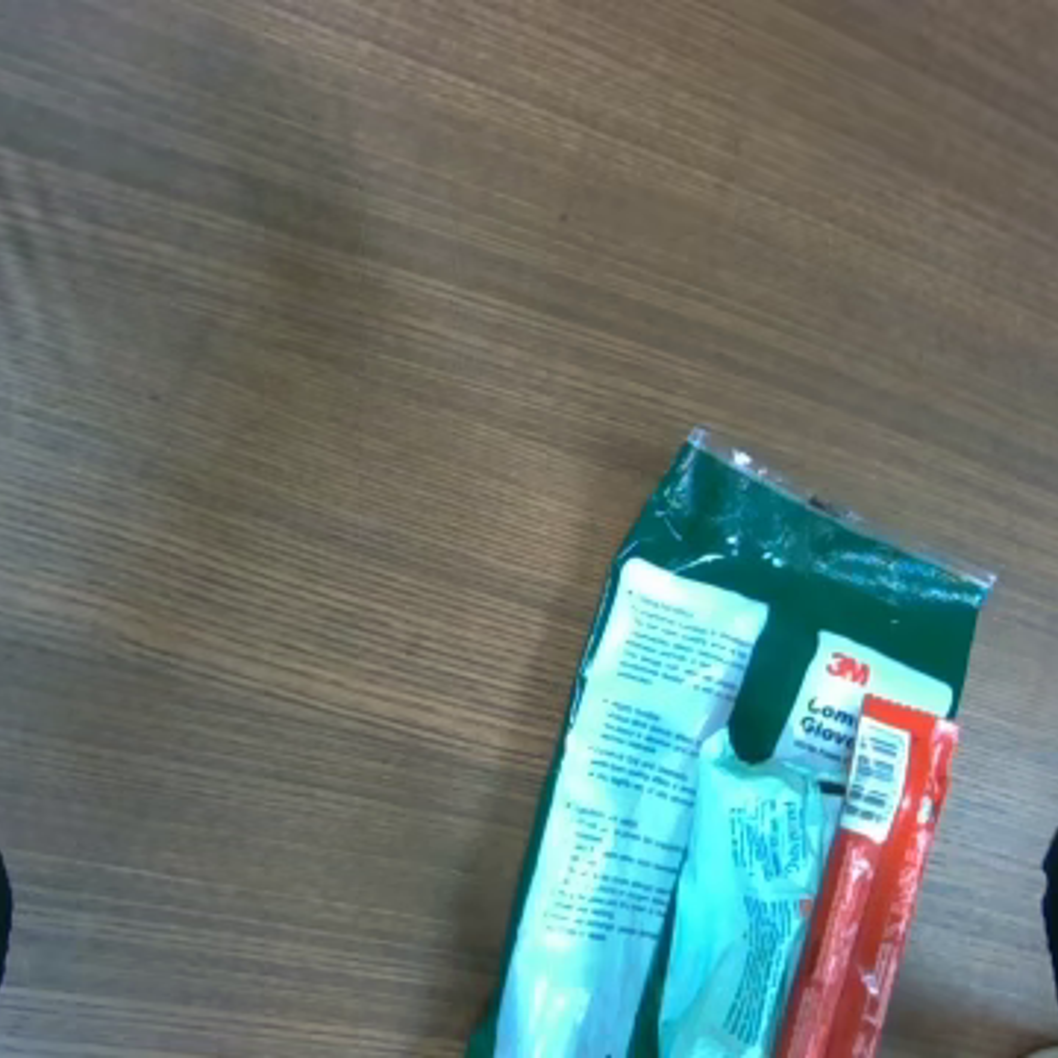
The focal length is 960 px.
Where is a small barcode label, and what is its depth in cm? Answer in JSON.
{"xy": [883, 747], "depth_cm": 28.1}
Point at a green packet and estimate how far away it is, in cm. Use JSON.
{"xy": [771, 618], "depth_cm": 31.3}
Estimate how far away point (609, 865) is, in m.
0.289
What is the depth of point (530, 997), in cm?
27.8
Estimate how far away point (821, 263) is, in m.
0.343
